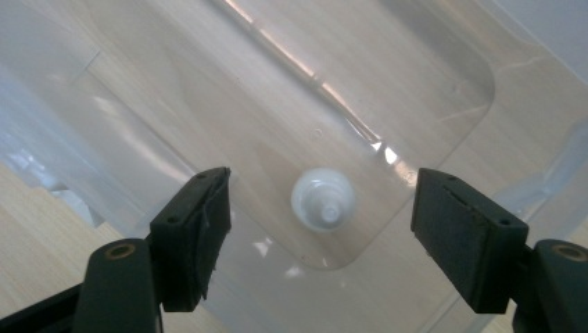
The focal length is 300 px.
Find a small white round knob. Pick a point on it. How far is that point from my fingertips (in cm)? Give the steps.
Where the fingertips would meet: pixel (317, 183), depth ≈ 11.2 cm
Small white round knob: pixel (323, 197), depth ≈ 19.6 cm
Forward = object depth - fingertip depth = 19.6 - 11.2 = 8.4 cm
Right of the fingertips ≈ 1.1 cm
Down from the fingertips ≈ 1.4 cm
Total distance = √(forward² + right² + down²) = √(8.4² + 1.1² + 1.4²) = 8.6 cm
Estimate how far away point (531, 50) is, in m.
0.19
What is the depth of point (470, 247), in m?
0.07
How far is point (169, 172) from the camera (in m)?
0.20
